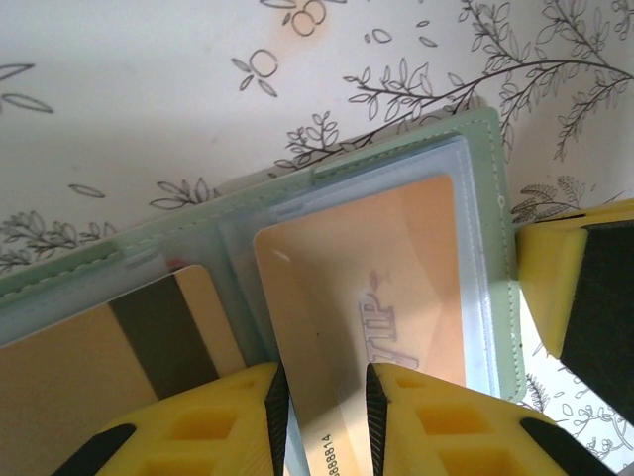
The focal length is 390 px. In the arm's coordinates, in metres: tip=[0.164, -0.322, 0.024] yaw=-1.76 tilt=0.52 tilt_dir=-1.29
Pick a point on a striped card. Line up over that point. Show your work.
Striped card: pixel (69, 377)
Spot straight below the gripper: (324, 376)
Gap right in the image ≈ -0.052 m
Gap up in the image ≈ 0.013 m
Image right, in the arm's axes = (cos(yaw), sin(yaw)) = (cos(-1.76), sin(-1.76)) = (-0.188, -0.982)
Image up, in the arm's axes = (-sin(yaw), cos(yaw)) = (0.982, -0.188)
Move = gap right × image right + gap up × image up = -0.052 × (-0.188, -0.982) + 0.013 × (0.982, -0.188) = (0.023, 0.049) m
Target = tip + move = (0.164, -0.322) + (0.023, 0.049) = (0.187, -0.273) m
Distance to move = √(0.023² + 0.049²) = 0.054 m
Lined up before moving (within 0.02 m)? 0.054 ≥ 0.02, so no
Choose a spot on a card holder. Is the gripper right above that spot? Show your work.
Card holder: pixel (492, 249)
Spot straight below the gripper: (324, 376)
Gap right in the image ≈ 0.063 m
Gap up in the image ≈ 0.022 m
Image right, in the arm's axes = (cos(yaw), sin(yaw)) = (cos(-1.76), sin(-1.76)) = (-0.188, -0.982)
Image up, in the arm's axes = (-sin(yaw), cos(yaw)) = (0.982, -0.188)
Move = gap right × image right + gap up × image up = 0.063 × (-0.188, -0.982) + 0.022 × (0.982, -0.188) = (0.010, -0.066) m
Target = tip + move = (0.164, -0.322) + (0.010, -0.066) = (0.174, -0.388) m
Distance to move = √(0.010² + (-0.066)²) = 0.067 m
Lined up (within 0.02 m)? 0.067 ≥ 0.02, so no
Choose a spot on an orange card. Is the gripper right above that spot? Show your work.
Orange card: pixel (376, 269)
Spot straight below the gripper: (324, 376)
Gap right in the image ≈ 0.016 m
Gap up in the image ≈ 0.024 m
Image right, in the arm's axes = (cos(yaw), sin(yaw)) = (cos(-1.76), sin(-1.76)) = (-0.188, -0.982)
Image up, in the arm's axes = (-sin(yaw), cos(yaw)) = (0.982, -0.188)
Move = gap right × image right + gap up × image up = 0.016 × (-0.188, -0.982) + 0.024 × (0.982, -0.188) = (0.021, -0.020) m
Target = tip + move = (0.164, -0.322) + (0.021, -0.020) = (0.185, -0.342) m
Distance to move = √(0.021² + (-0.020)²) = 0.029 m
Lined up (within 0.02 m)? 0.029 ≥ 0.02, so no
